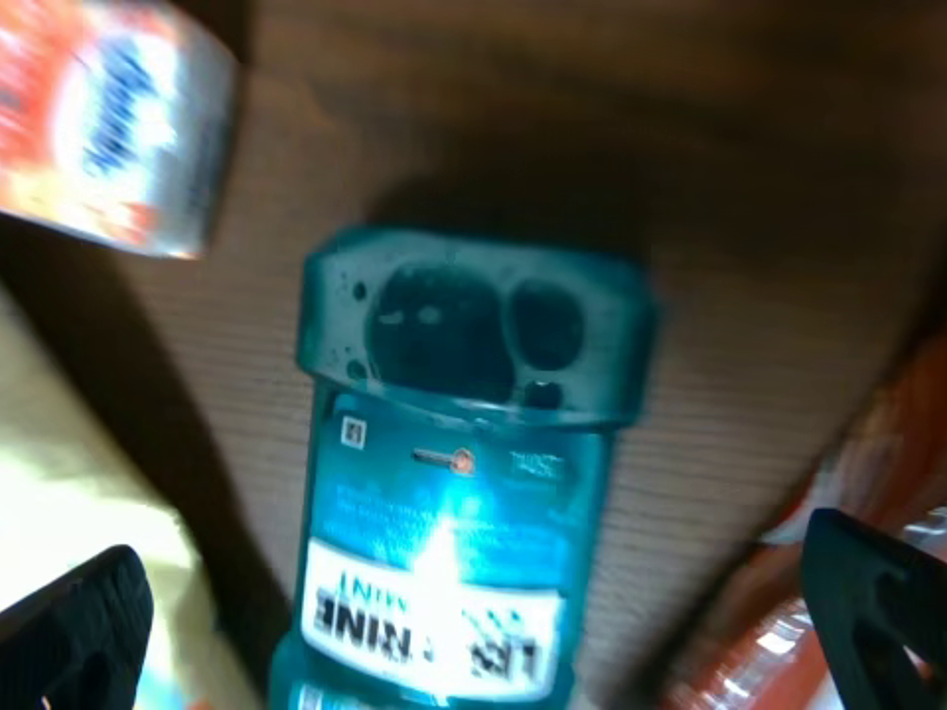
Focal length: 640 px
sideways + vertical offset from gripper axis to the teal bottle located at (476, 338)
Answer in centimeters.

0.4 cm right; 2.3 cm up

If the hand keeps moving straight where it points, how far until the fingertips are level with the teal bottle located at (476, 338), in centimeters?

4.1 cm

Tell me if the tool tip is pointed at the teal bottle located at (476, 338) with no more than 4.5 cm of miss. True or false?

True

